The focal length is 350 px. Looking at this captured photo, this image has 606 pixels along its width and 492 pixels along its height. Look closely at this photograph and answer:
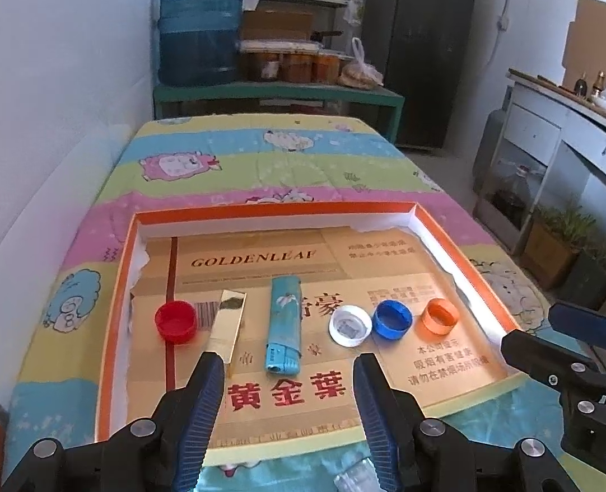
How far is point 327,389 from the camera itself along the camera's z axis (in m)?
0.213

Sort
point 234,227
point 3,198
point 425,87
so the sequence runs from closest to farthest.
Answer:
point 3,198, point 234,227, point 425,87

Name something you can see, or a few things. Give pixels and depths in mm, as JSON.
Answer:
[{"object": "lighter", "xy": [283, 325], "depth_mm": 236}, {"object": "tray", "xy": [117, 314], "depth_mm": 213}]

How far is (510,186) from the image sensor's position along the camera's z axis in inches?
56.10

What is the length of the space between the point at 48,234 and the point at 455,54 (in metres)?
2.380

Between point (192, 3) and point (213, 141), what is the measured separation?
604 millimetres

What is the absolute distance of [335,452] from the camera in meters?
0.178

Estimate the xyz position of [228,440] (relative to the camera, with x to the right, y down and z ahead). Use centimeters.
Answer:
(-4.3, 11.4, 17.6)

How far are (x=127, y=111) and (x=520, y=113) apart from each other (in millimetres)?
1461

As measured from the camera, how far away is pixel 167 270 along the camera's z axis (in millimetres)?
286

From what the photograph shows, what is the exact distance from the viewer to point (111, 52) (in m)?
0.446

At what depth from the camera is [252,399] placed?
20.1cm

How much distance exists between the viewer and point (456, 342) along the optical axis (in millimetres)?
256

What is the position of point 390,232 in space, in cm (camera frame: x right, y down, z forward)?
(9.6, -1.5, 37.2)

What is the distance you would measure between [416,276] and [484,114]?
7.264 feet

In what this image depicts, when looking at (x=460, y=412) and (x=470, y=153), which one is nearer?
(x=460, y=412)

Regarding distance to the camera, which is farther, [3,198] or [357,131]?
[357,131]

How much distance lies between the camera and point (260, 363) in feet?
0.734
